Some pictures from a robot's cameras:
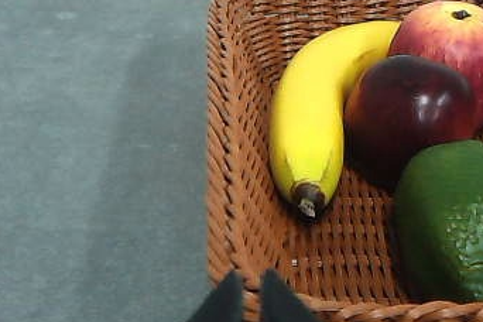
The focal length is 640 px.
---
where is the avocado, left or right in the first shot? Right.
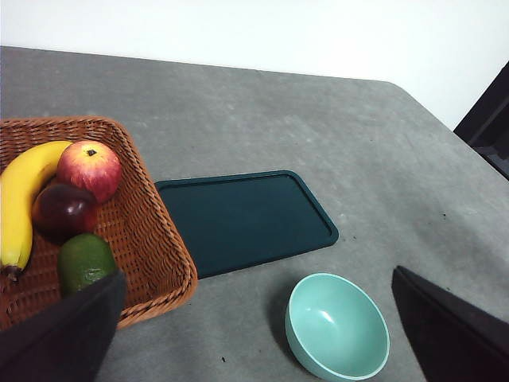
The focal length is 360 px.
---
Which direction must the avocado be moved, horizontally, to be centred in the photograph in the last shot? Right.
